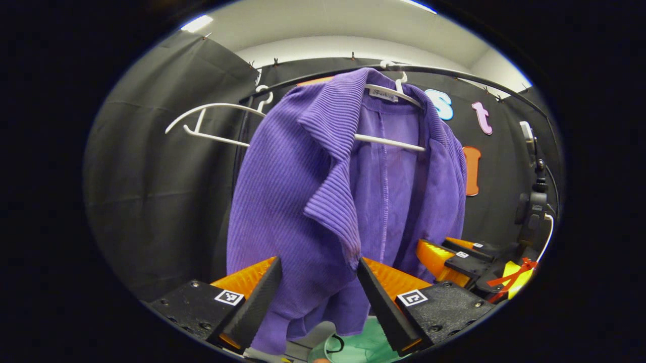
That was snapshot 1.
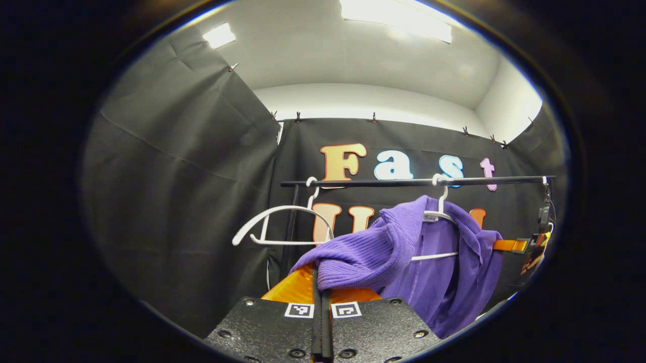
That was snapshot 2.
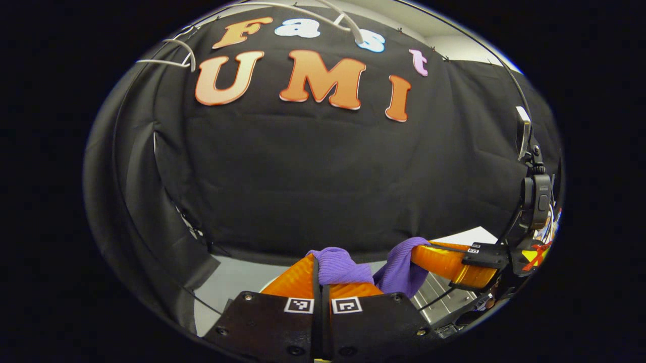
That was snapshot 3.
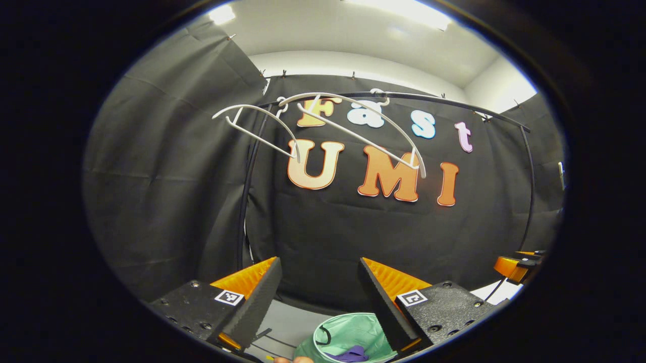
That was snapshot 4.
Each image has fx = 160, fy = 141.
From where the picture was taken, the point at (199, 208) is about 22 in away.
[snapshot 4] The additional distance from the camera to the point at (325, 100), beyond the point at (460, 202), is 10 in.
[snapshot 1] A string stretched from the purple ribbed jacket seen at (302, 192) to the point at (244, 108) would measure 11 in.
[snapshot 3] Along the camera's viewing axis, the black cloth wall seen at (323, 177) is 27 in out.
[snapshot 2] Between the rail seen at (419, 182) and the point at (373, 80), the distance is 116 in.
